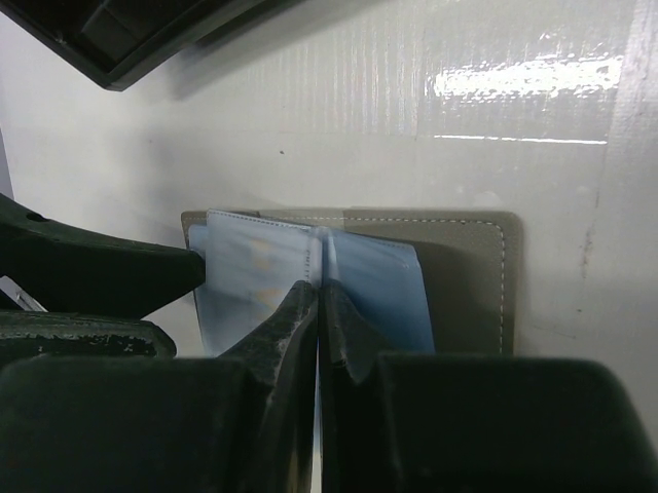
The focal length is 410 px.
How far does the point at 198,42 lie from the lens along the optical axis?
18.2 centimetres

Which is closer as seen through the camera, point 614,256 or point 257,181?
point 614,256

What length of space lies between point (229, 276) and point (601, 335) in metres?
0.138

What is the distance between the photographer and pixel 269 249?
163 millimetres

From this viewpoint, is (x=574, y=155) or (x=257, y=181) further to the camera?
(x=257, y=181)

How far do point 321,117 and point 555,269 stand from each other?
0.293ft

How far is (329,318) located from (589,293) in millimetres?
64

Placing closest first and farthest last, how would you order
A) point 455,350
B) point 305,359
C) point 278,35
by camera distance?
point 305,359, point 455,350, point 278,35

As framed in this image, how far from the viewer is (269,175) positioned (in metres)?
0.167

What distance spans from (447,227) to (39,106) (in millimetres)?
387

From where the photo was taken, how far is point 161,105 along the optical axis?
0.699 feet

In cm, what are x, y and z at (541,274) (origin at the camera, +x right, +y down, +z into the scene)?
(5.6, 0.8, 10.4)

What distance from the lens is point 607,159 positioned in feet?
0.297

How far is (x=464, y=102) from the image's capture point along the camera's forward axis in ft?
0.359

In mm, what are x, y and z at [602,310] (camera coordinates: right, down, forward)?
(67, 16, 96)

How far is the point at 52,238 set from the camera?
173mm

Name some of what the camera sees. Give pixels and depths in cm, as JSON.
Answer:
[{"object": "grey cover", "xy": [468, 277], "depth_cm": 11.7}]

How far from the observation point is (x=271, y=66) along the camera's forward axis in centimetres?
15.5
